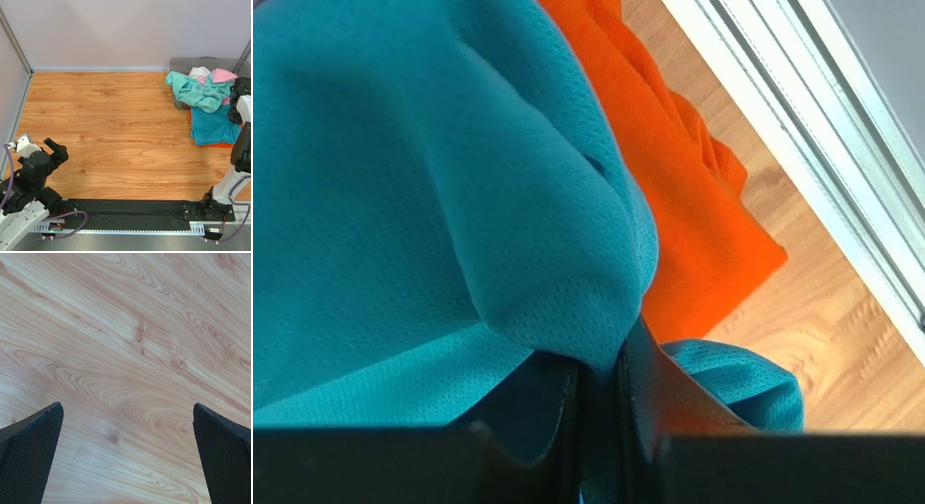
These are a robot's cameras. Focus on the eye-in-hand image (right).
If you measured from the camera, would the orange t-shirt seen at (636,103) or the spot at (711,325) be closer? The orange t-shirt seen at (636,103).
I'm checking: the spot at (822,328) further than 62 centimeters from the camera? No.
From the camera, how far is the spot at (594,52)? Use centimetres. 17.8 centimeters.
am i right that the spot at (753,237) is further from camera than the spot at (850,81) No.
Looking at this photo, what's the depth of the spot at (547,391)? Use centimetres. 9.1 centimeters.
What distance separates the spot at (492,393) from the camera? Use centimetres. 9.1 centimeters.
